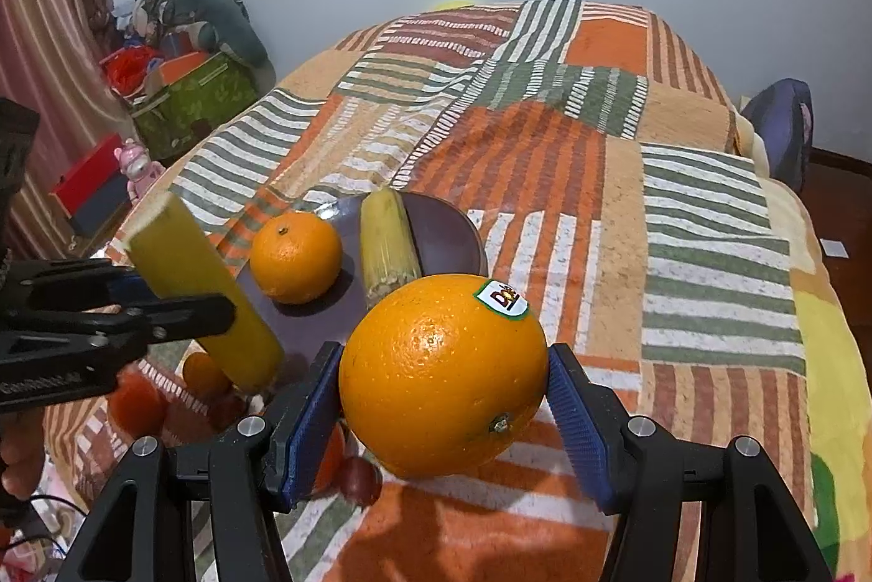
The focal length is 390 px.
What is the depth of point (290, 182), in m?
0.39
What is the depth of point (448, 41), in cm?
51.5
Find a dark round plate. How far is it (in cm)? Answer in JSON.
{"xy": [448, 244], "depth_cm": 26.5}
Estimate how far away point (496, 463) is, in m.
0.16
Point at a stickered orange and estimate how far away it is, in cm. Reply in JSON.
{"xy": [445, 365], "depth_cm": 9.1}
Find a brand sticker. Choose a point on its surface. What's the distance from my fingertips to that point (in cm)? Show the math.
Where the fingertips would meet: pixel (446, 363), depth ≈ 12.9 cm
Brand sticker: pixel (497, 295), depth ≈ 10.6 cm
Forward = object depth - fingertip depth = 10.6 - 12.9 = -2.3 cm
Right of the fingertips ≈ 1.4 cm
Down from the fingertips ≈ -2.6 cm
Distance = √(forward² + right² + down²) = √((-2.3)² + 1.4² + (-2.6)²) = 3.7 cm
